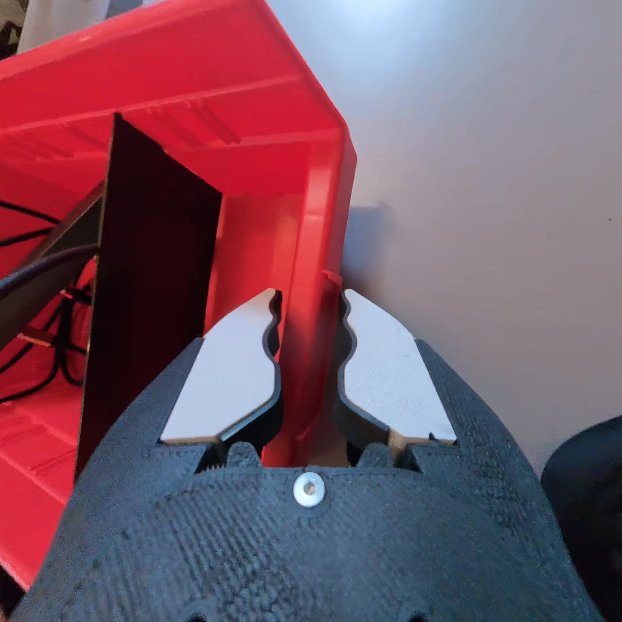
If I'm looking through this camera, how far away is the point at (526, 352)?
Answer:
It's about 13.0 cm away.
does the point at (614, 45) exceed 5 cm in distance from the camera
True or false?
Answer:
True
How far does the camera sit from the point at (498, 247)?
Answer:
The point at (498, 247) sits about 13.3 cm away.
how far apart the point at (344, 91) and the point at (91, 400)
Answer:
Just about 22.5 cm.
